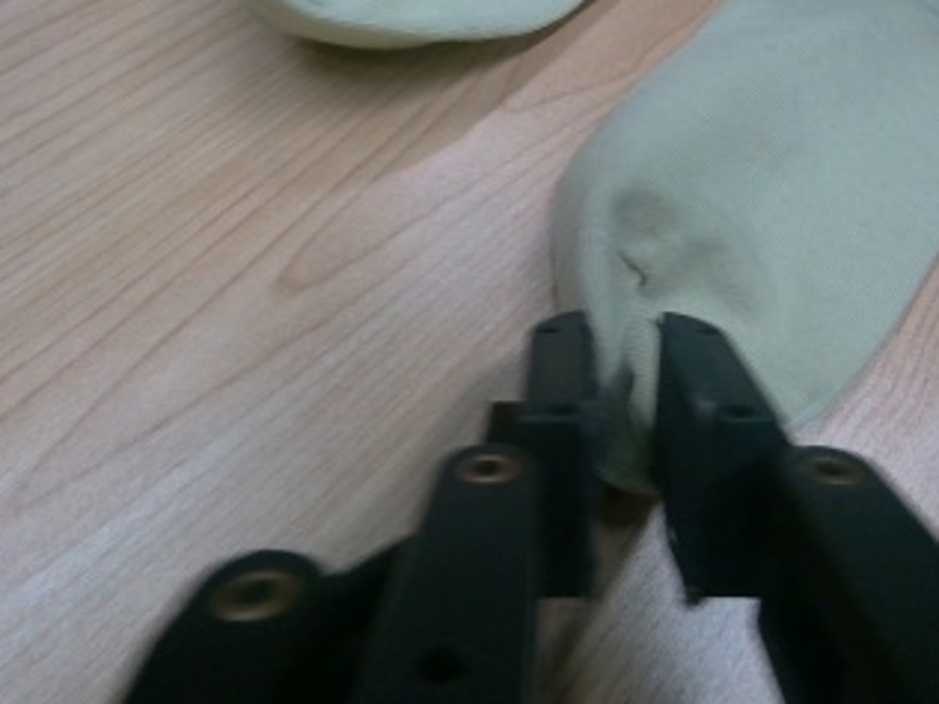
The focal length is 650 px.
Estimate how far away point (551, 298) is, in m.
0.12
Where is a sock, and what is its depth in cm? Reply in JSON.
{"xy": [768, 188], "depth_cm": 12.0}
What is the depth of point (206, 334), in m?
0.11
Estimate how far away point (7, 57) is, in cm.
12.6
